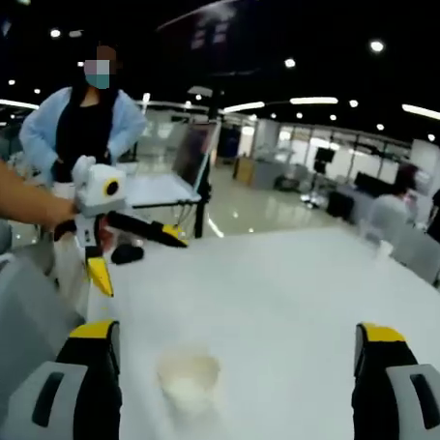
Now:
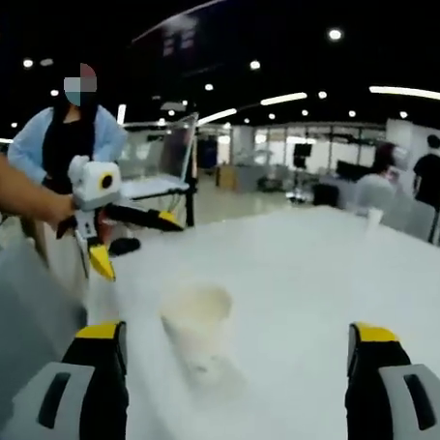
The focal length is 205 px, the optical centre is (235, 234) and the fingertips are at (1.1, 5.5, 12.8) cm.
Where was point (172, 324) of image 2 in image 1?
[165, 388]
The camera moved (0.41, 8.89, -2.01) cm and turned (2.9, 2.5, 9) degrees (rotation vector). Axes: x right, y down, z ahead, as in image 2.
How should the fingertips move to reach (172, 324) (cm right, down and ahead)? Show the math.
Match in image 1: (165, 388)
Lens distortion: too large to triangulate
Depth ~ 16.3 cm
Right of the camera ~ -5.5 cm
Down from the camera ~ 8.0 cm
Offset = (right, down, depth) - fingertips = (-5.5, 8.0, 16.3) - (1.1, 5.5, 12.8) = (-6.6, 2.5, 3.5) cm
Between the fingers? no
